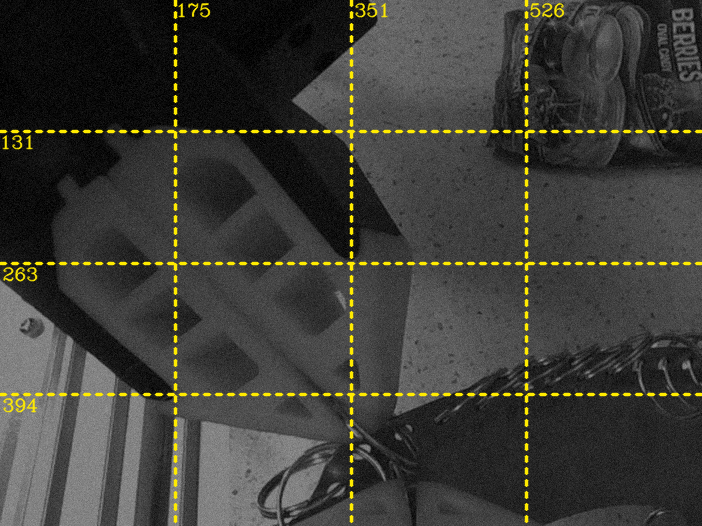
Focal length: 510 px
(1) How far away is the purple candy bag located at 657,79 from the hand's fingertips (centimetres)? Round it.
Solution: Something like 26 centimetres.
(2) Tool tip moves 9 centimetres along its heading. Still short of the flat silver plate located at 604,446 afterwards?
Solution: No
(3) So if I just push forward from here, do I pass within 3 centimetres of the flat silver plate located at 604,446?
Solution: No
